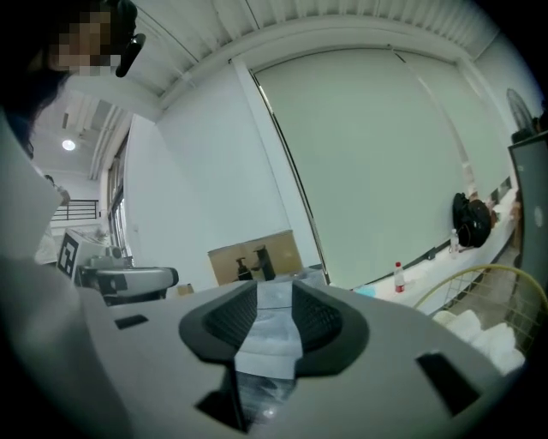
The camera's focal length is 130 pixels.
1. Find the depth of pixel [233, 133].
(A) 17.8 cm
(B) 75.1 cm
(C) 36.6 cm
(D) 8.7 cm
(B) 75.1 cm
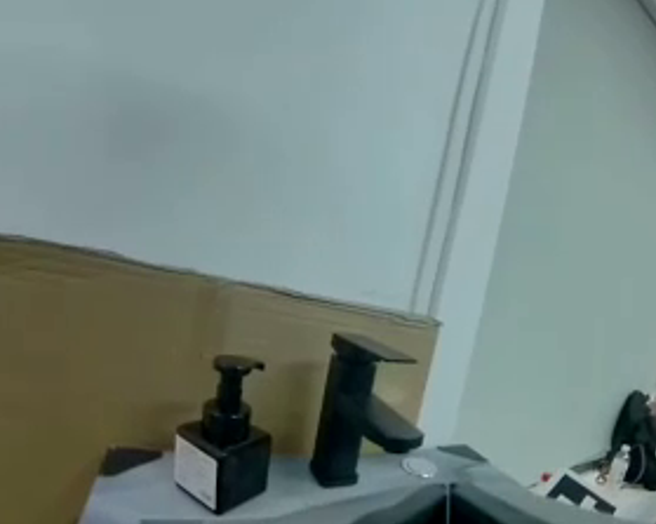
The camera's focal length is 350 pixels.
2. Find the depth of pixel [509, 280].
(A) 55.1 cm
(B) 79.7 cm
(B) 79.7 cm
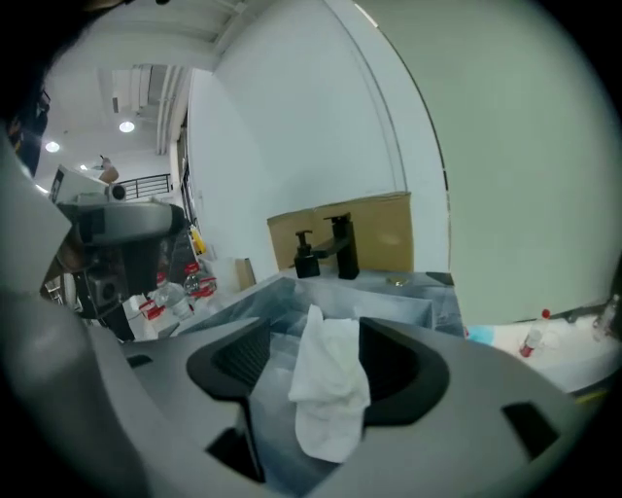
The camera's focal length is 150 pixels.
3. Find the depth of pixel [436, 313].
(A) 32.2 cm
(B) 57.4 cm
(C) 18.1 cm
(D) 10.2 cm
(C) 18.1 cm
